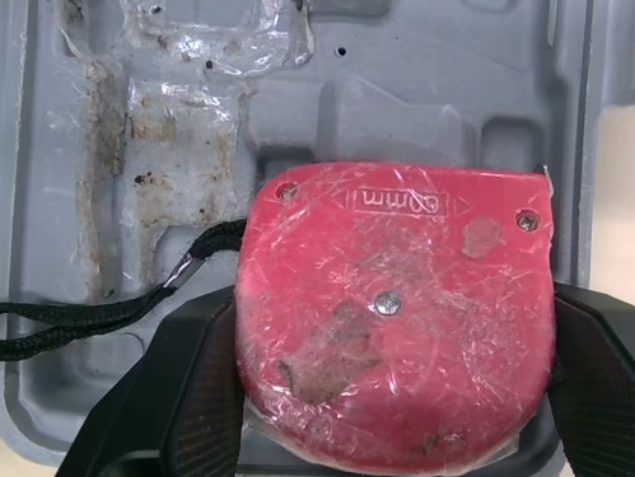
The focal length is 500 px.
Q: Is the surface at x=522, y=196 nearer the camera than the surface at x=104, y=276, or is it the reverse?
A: the surface at x=522, y=196
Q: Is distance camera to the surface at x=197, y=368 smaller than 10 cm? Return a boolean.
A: true
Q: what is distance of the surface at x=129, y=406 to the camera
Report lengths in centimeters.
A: approximately 6.5 cm
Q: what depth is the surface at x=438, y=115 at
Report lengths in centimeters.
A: approximately 10.9 cm
